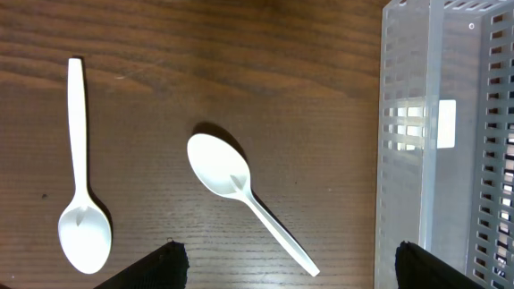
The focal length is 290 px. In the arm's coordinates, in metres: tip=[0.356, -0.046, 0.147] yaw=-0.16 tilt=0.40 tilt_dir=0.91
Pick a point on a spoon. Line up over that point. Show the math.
Spoon: at (219, 165)
Going straight down, the gripper lands at: (250, 176)
Error right in the picture ~ -0.025 m
Error up in the picture ~ 0.010 m
Picture right, in the arm's axes = (cos(yaw), sin(yaw)) = (cos(-0.16), sin(-0.16)) = (0.987, -0.159)
Picture up, in the arm's axes = (-sin(yaw), cos(yaw)) = (0.159, 0.987)
Move = error right * picture right + error up * picture up = -0.025 * (0.987, -0.159) + 0.010 * (0.159, 0.987) = (-0.023, 0.014) m
Goal = tip + move = (0.356, -0.046) + (-0.023, 0.014) = (0.333, -0.032) m
Distance to move = sqrt((-0.023)**2 + 0.014**2) = 0.027 m
Lined up before the move (within 0.02 m)? 0.027 >= 0.02, so no
